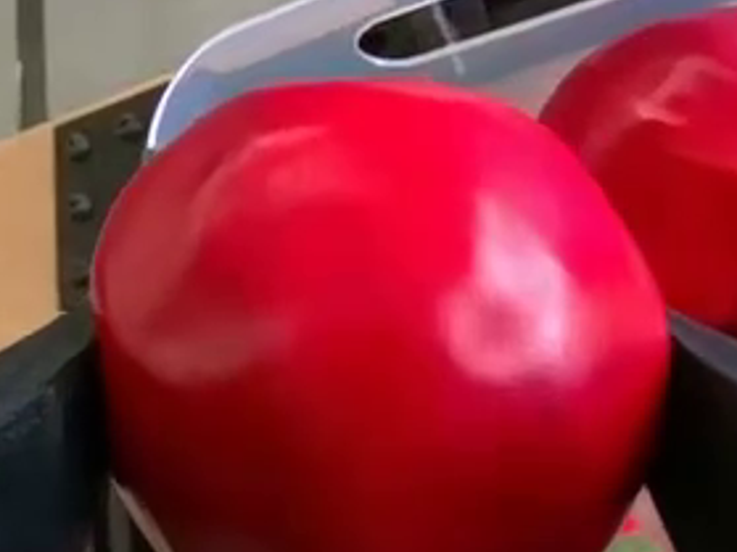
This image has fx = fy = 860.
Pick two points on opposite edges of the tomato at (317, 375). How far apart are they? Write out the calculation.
Real span ~ 5.7 cm
Edge pixels: (107, 400), (666, 336)
Apparent span = sqrt((666 - 107)**2 + (400 - 336)**2) = 563 px
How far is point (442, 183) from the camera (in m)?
0.08
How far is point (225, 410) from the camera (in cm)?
7.9
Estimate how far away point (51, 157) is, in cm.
32.3
